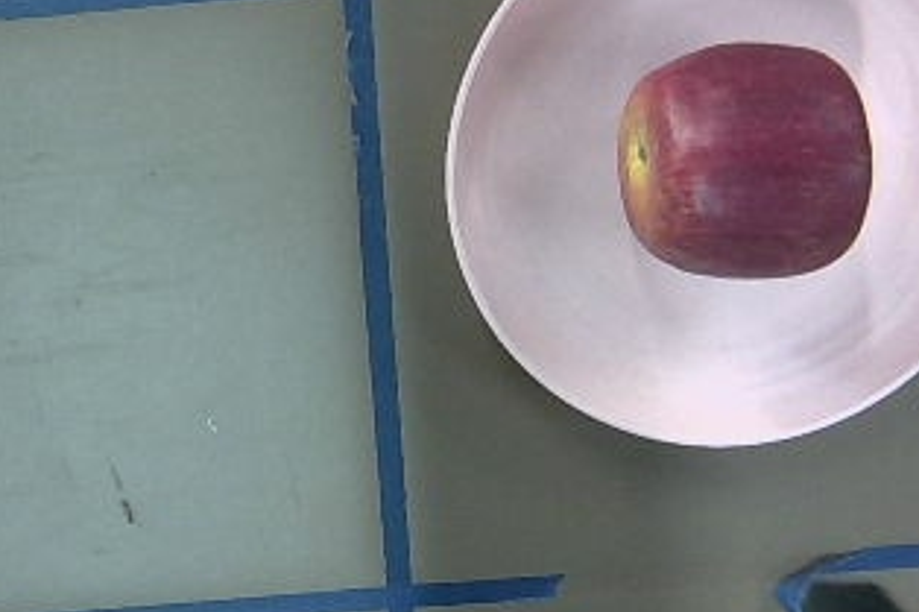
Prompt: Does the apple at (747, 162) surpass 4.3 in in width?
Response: No

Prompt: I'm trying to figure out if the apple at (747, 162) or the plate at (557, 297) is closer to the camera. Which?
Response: The apple

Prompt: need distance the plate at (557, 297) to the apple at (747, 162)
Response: 9.8 cm

